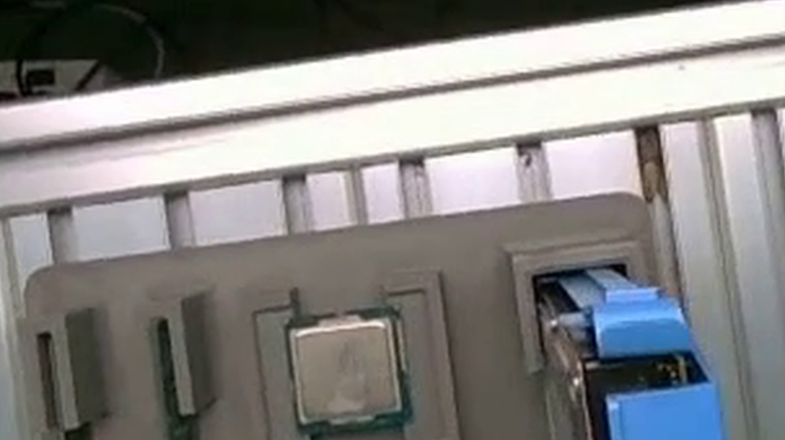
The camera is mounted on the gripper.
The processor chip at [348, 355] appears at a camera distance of 0.32 meters.
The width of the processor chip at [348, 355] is 0.03 meters.
